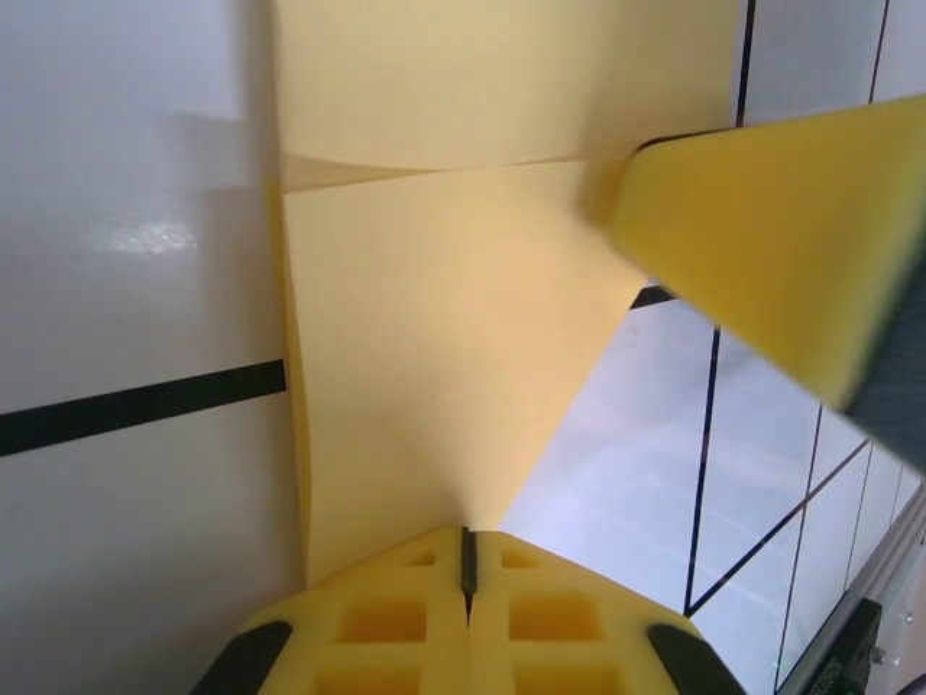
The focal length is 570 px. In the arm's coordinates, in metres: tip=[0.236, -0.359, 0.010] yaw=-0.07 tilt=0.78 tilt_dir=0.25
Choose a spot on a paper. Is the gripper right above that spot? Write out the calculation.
Paper: pixel (434, 333)
Where the gripper would land: (452, 549)
Error right in the image ≈ -0.006 m
Error up in the image ≈ 0.039 m
Image right, in the arm's axes = (cos(yaw), sin(yaw)) = (cos(-0.07), sin(-0.07)) = (0.998, -0.070)
Image up, in the arm's axes = (-sin(yaw), cos(yaw)) = (0.070, 0.998)
Move = error right * image right + error up * image up = -0.006 * (0.998, -0.070) + 0.039 * (0.070, 0.998) = (-0.003, 0.039) m
Target = tip + move = (0.236, -0.359) + (-0.003, 0.039) = (0.233, -0.320) m
Length of the move = sqrt((-0.003)^2 + 0.039^2) = 0.039 m
Lined up (within 0.02 m)? 0.039 >= 0.02, so no
